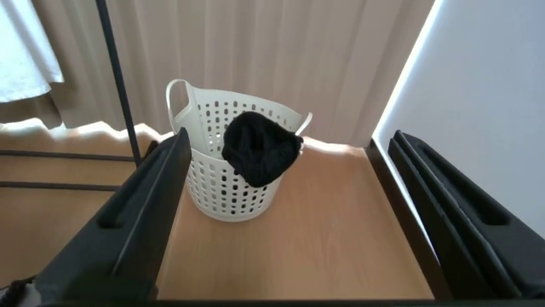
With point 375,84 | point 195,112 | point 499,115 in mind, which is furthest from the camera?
point 375,84

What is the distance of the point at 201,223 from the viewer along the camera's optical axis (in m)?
0.96

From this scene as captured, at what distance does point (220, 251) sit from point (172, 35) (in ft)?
2.56

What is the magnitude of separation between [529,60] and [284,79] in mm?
742

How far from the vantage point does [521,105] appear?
2.119 feet

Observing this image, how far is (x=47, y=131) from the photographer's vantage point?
120.8 cm

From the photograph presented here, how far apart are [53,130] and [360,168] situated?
1409 millimetres

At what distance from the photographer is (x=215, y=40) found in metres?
1.01

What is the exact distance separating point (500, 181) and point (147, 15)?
1.15 m

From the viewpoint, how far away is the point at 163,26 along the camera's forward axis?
980mm

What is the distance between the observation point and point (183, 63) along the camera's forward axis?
1.09 metres

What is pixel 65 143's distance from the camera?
3.833 ft

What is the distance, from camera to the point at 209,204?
91.3 cm

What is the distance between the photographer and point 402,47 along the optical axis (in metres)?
1.05

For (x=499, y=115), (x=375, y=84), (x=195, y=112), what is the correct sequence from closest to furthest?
(x=499, y=115) < (x=195, y=112) < (x=375, y=84)

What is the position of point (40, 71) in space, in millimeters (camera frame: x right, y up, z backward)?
(-720, 261, -856)

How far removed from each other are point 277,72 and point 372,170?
0.65 metres

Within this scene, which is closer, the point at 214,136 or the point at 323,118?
the point at 214,136

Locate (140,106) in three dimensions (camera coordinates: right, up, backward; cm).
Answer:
(-56.0, 20.9, -118.9)

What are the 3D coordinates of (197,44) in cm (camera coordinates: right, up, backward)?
(-27.3, 40.6, -102.0)

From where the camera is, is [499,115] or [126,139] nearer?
[499,115]

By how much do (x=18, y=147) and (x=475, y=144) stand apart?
163.0 centimetres

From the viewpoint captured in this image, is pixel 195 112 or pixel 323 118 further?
pixel 323 118
